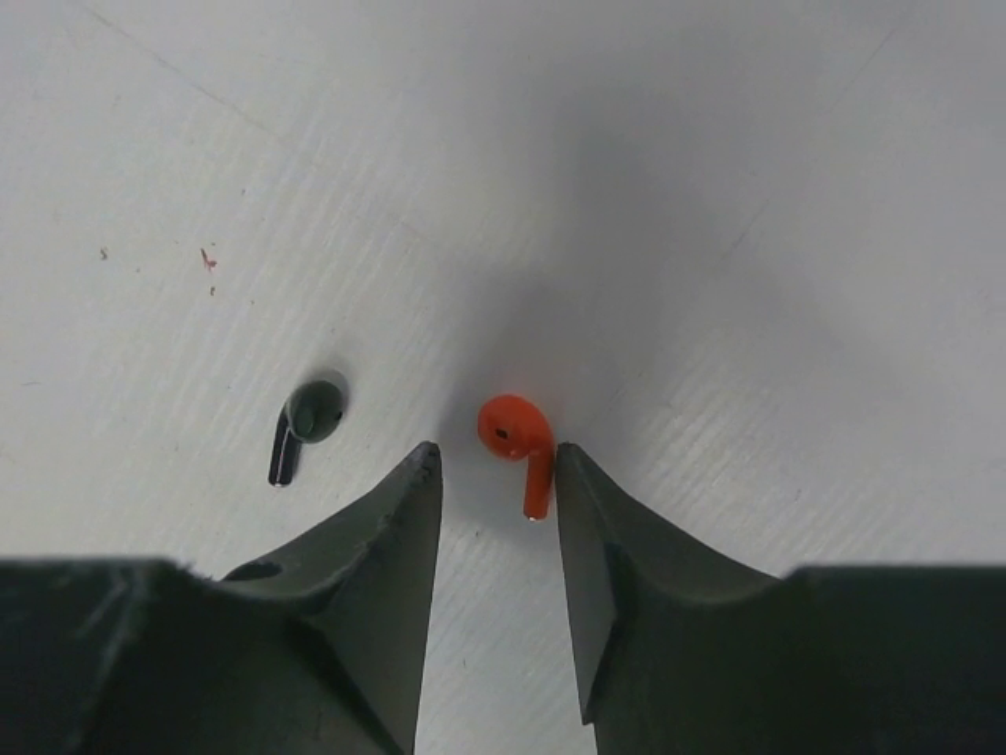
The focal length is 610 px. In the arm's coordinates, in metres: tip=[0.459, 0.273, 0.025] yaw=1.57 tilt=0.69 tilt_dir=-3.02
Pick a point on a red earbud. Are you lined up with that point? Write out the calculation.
Red earbud: pixel (514, 431)
Going straight down, the gripper lands at: (499, 453)
Offset right in the picture ≈ 0.003 m
Offset up in the picture ≈ 0.006 m
Picture right, in the arm's axes = (cos(yaw), sin(yaw)) = (cos(1.57), sin(1.57)) = (0.001, 1.000)
Picture up, in the arm's axes = (-sin(yaw), cos(yaw)) = (-1.000, 0.001)
Move = offset right × picture right + offset up × picture up = 0.003 × (0.001, 1.000) + 0.006 × (-1.000, 0.001) = (-0.006, 0.003) m
Goal = tip + move = (0.459, 0.273) + (-0.006, 0.003) = (0.453, 0.276) m
Distance to move = √((-0.006)² + 0.003²) = 0.007 m
Lined up (within 0.02 m)? 0.007 < 0.02, so yes
